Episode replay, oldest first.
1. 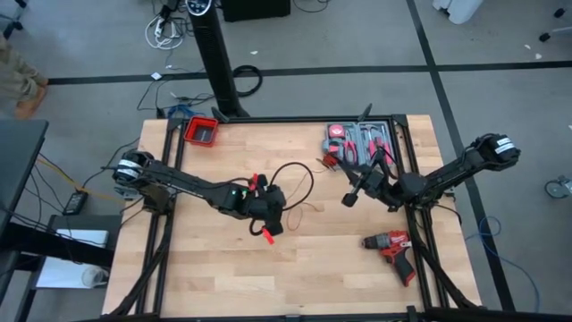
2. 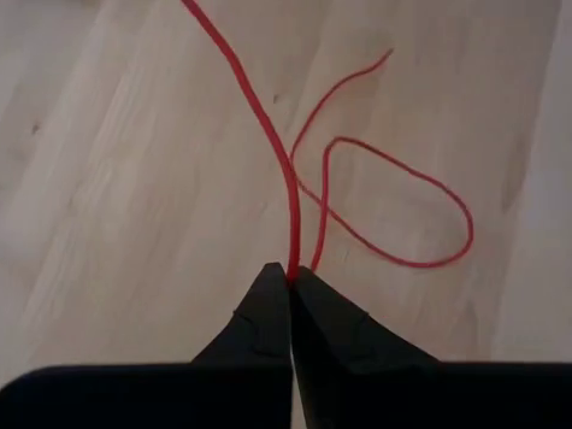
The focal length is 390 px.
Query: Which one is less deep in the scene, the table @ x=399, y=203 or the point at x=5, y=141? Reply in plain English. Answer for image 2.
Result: It's the table @ x=399, y=203.
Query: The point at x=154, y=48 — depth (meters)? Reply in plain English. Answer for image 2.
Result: Estimated at 0.270 m.
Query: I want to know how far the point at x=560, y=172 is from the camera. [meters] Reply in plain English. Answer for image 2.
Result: 0.213 m, roughly.
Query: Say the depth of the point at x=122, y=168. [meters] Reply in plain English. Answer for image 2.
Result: 0.249 m, roughly.
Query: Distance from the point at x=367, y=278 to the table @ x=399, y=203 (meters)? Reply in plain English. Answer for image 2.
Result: Somewhere around 0.045 m.
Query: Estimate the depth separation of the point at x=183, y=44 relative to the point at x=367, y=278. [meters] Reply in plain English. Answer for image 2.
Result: The point at x=183, y=44 sits 0.055 m further back.
